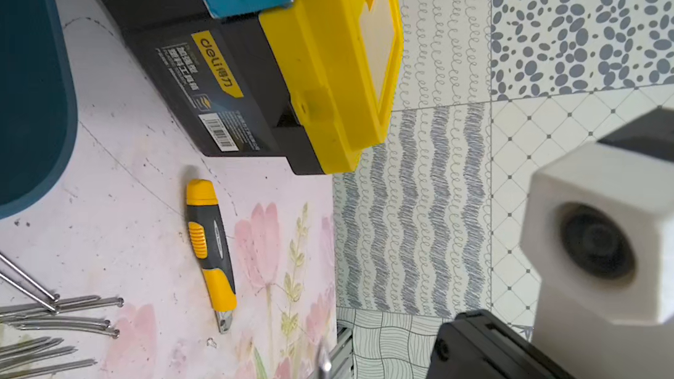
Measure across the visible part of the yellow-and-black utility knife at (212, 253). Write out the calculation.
Actual size: about 15.7 cm
Edge pixels: (195, 179), (229, 328)
Size in pixels = sqrt((229 - 195)^2 + (328 - 179)^2) = 153 px
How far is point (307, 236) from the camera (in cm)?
63.7
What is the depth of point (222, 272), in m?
0.408
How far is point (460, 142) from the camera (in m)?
0.719
